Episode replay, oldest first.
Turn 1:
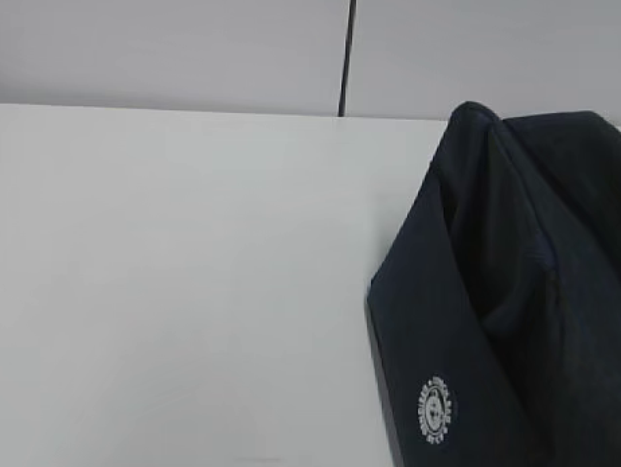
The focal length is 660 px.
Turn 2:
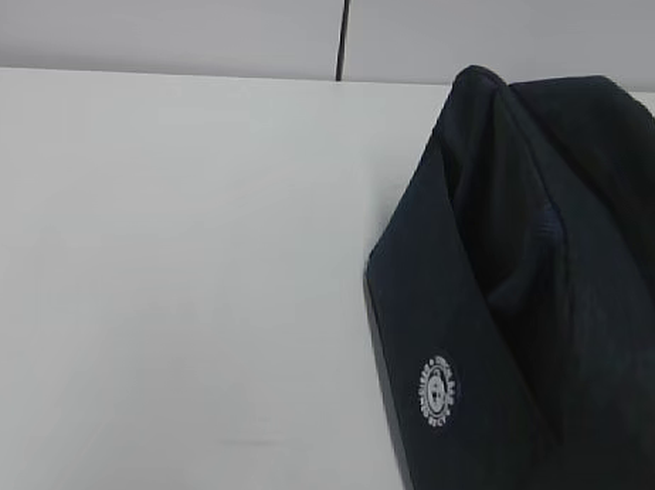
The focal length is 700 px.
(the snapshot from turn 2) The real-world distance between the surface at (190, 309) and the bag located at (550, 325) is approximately 0.263 m.
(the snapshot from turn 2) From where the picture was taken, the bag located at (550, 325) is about 0.340 m away.
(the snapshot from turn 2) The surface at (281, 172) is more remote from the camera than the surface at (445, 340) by 0.208 m.
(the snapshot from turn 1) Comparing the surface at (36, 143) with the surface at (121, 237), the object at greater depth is the surface at (36, 143).
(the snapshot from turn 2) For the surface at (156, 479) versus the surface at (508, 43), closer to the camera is the surface at (156, 479).
